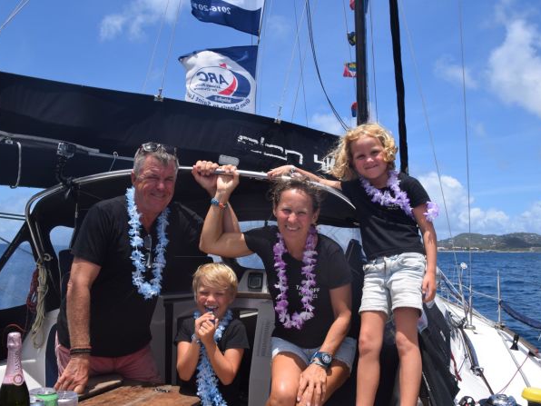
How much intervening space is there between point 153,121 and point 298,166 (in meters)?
1.34

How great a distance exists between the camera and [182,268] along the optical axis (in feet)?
11.7

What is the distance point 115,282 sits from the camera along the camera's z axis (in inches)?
110

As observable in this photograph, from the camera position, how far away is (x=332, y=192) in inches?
122

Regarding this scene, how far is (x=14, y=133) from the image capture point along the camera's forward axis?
11.0 ft

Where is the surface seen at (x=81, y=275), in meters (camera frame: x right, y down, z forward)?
(-1.07, 0.41, 2.61)

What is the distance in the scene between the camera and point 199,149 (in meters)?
3.88

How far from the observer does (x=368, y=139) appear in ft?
9.90

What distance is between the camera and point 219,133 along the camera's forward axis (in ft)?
12.9

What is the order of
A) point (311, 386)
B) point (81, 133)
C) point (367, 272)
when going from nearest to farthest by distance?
point (311, 386) < point (367, 272) < point (81, 133)

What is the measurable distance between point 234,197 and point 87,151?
118 cm

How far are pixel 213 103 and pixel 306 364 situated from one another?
3.44m

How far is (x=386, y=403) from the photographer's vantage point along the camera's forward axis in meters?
2.86

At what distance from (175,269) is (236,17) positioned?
3.98 meters

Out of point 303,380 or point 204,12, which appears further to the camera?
point 204,12

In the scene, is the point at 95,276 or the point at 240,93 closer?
the point at 95,276

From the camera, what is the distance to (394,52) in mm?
5851

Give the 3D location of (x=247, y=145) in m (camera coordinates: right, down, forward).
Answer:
(-0.20, -0.50, 4.04)

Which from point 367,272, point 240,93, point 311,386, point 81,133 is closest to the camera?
point 311,386

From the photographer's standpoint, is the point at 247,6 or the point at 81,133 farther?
the point at 247,6

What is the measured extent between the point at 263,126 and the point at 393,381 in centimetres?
234

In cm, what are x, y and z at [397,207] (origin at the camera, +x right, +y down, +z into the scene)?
(83, 3, 301)

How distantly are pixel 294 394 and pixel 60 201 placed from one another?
222 cm
